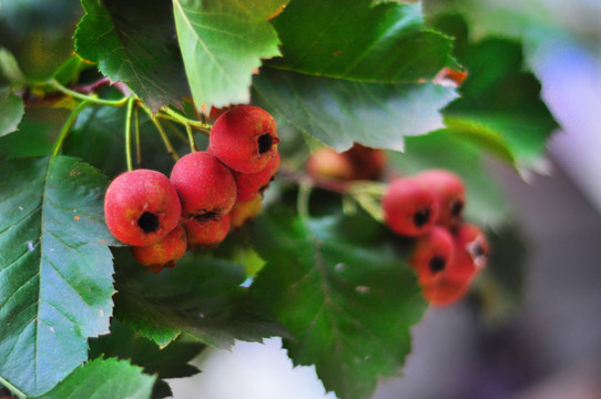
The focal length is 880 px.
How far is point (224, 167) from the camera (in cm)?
18.5
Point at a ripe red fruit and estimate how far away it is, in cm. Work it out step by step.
Location: (141, 207)
Opposite edges: (108, 225), (174, 188)
Span in pixels = √((174 - 108)² + (225 - 188)²) = 76 px
True span ≈ 1.5 cm
Depth = focal length × true span / span in pixels = 880 × 1.5 / 76 = 17.4 cm
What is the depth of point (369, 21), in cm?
20.4
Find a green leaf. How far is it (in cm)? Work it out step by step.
Location: (353, 109)
Opposite edges: (253, 98), (441, 118)
Span in pixels = √((441 - 253)² + (118 - 98)²) = 189 px
True span ≈ 4.4 cm
Depth = focal length × true span / span in pixels = 880 × 4.4 / 189 = 20.5 cm
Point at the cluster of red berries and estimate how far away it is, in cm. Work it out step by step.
Location: (195, 192)
Opposite edges: (124, 243), (275, 134)
Span in pixels = √((275 - 124)² + (243 - 134)²) = 186 px
True span ≈ 3.8 cm
Depth = focal length × true span / span in pixels = 880 × 3.8 / 186 = 18.0 cm
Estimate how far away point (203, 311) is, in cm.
19.8
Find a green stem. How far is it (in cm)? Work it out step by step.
Location: (87, 96)
Opposite edges: (48, 83), (123, 105)
Span in pixels = √((123 - 48)² + (105 - 83)²) = 78 px
True span ≈ 1.8 cm
Depth = focal length × true span / span in pixels = 880 × 1.8 / 78 = 20.3 cm
